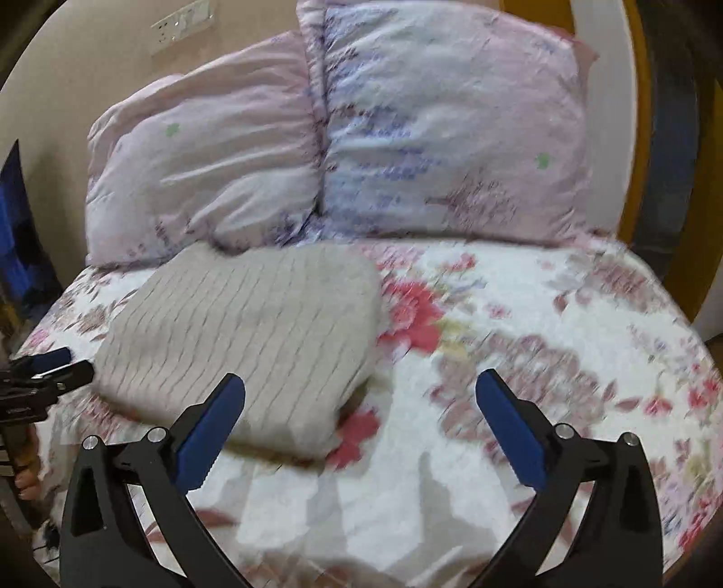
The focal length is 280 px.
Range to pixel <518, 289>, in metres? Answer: 0.281 metres.
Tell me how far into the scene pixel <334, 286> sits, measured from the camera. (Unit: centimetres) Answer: 22.6 centimetres.
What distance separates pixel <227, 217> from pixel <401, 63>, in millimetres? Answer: 315 millimetres.
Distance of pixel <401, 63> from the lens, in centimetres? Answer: 26.8 centimetres.
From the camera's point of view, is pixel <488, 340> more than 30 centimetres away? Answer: No.
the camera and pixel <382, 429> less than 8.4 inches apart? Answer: Yes.
